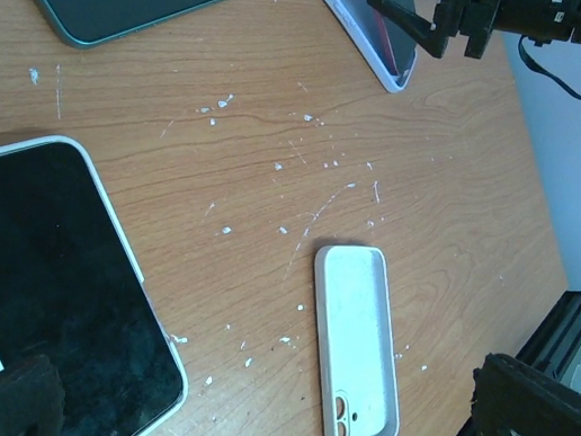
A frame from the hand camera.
State whether the white case near (358, 377) lies to the right or left of the phone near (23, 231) as seen in the image.

right

Measured from the camera, is the phone farther or closer than the white case near (358, 377)?

closer

In image coordinates, must the white case near (358, 377) move up or down to reach the phone?

up

